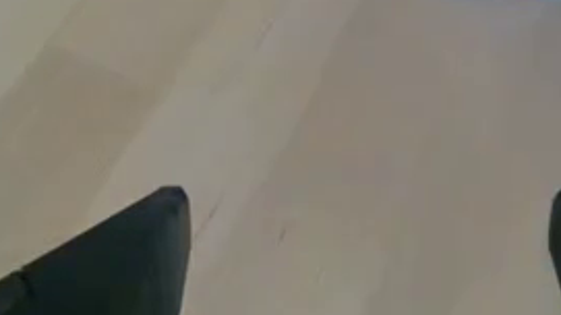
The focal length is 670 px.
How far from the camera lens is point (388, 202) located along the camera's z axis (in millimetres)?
235

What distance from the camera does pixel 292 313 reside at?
8.39 inches

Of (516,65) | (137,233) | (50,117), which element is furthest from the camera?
(516,65)

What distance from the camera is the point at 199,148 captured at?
0.771 ft

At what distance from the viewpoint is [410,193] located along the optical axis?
9.34 inches

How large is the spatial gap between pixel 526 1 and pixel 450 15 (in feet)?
0.13

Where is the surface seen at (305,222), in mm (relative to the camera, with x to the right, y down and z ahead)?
(9, 22, 228)

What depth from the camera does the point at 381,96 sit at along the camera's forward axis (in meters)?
0.25

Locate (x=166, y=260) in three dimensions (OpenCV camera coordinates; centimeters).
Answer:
(-1.7, 1.5, 10.3)

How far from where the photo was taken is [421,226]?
0.23 metres

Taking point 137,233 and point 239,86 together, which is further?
point 239,86

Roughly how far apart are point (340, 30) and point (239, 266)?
0.346 ft

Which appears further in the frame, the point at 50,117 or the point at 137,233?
the point at 50,117

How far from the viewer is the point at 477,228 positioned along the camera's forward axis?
0.769ft

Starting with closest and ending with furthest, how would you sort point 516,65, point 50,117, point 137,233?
point 137,233 < point 50,117 < point 516,65

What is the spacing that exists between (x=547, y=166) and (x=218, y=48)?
13.3 cm

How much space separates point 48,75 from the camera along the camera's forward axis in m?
0.24

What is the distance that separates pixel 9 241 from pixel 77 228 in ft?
0.07

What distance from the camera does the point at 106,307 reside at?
0.08m

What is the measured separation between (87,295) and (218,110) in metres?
0.17

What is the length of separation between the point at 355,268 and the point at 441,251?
0.104ft

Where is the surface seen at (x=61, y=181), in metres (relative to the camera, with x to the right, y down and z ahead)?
(-0.072, 0.008, 0.223)
